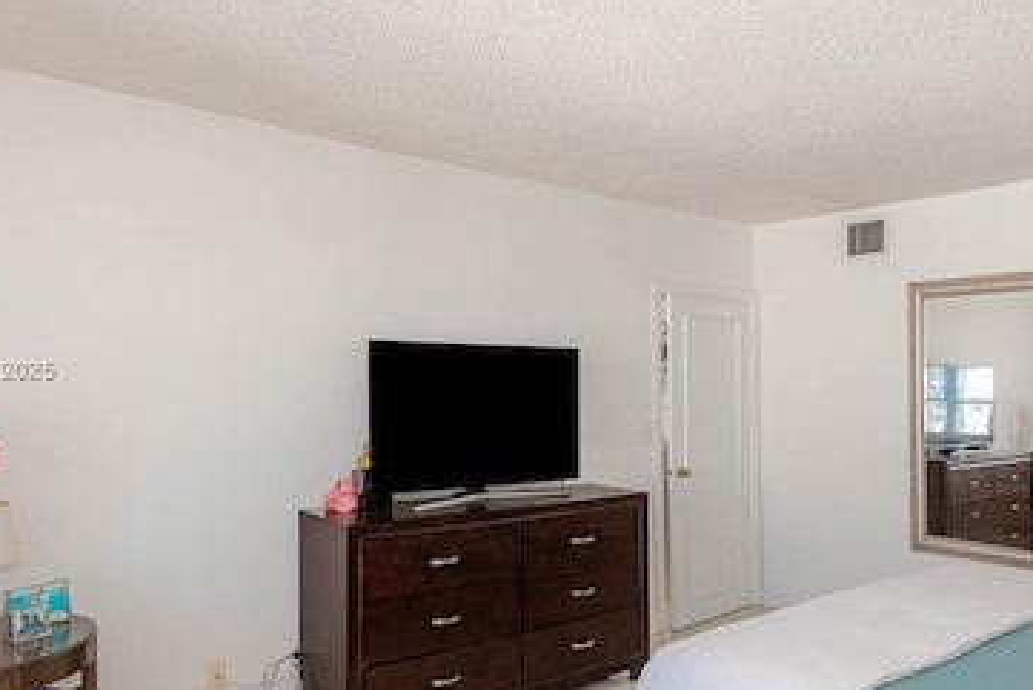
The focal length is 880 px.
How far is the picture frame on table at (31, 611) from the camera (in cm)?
266.0
